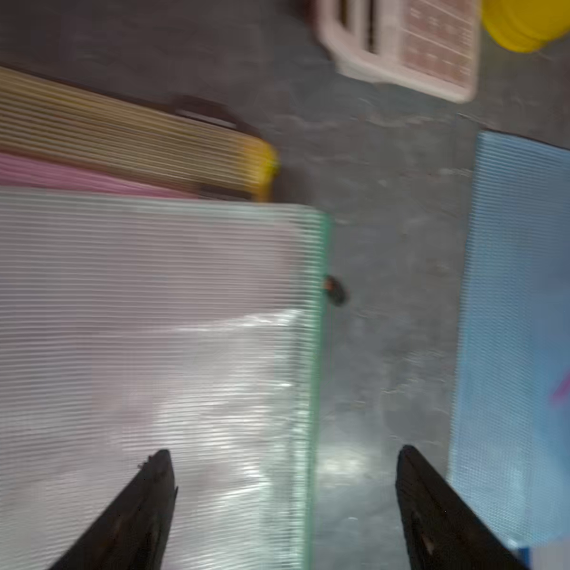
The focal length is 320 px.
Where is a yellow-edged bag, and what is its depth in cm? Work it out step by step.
Position in the image: (31, 109)
Opposite edges: (40, 159), (58, 83)
Apparent size = sqrt((58 - 40)^2 + (159 - 83)^2) = 78 px
Physical size: about 3.9 cm
Distance from the camera = focal length * physical size / apparent size = 320 * 3.9 / 78 = 16.0 cm
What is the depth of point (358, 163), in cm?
22.8
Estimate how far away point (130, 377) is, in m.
0.189
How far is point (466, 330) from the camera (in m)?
0.270
